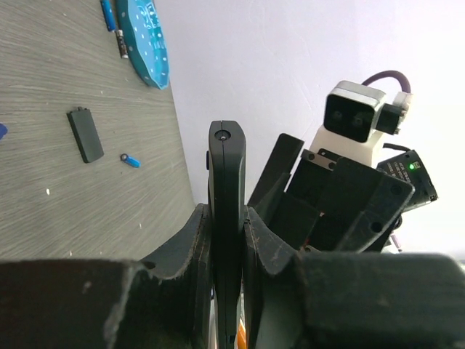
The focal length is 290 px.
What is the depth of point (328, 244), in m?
0.242
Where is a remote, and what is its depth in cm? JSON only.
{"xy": [227, 174], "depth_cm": 9.6}
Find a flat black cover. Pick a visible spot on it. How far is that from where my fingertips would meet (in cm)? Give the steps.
Where the fingertips would meet: at (226, 211), depth ≈ 14.9 cm
Flat black cover: at (86, 135), depth ≈ 31.0 cm
Forward = object depth - fingertip depth = 31.0 - 14.9 = 16.1 cm
Right of the fingertips ≈ -15.7 cm
Down from the fingertips ≈ -6.2 cm
Distance = sqrt(forward^2 + right^2 + down^2) = sqrt(16.1^2 + (-15.7)^2 + (-6.2)^2) = 23.3 cm
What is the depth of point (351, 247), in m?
0.194
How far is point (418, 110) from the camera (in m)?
0.749
